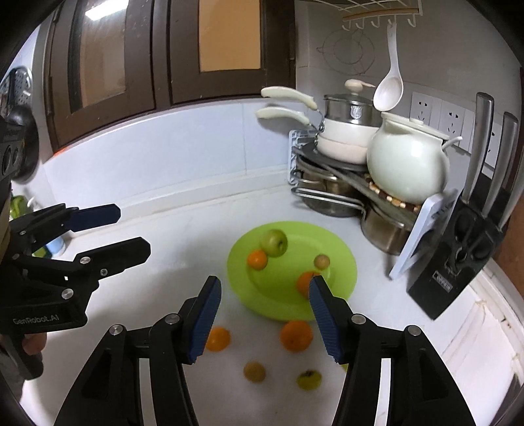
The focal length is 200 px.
Could you tell me whether the green apple at <273, 242> would fit into a gap 20 mm wide? Return a boolean. False
Any idea how far the lime green plate at <268, 292> is from the brown speckled fruit at <253, 370>? Report lengths in mm. ~131 mm.
